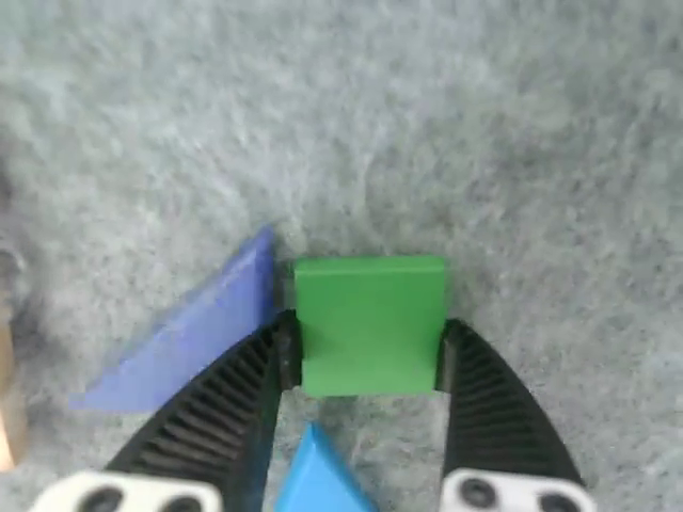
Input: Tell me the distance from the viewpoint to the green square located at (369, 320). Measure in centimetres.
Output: 11.2 centimetres.
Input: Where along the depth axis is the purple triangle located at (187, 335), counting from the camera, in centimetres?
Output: 11.7 centimetres.
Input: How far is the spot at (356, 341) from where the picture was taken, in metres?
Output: 0.114 metres.
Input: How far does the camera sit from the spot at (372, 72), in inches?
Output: 4.0 inches.
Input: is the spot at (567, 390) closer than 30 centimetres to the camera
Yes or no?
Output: Yes.
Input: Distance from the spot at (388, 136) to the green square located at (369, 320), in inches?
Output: 1.7 inches.
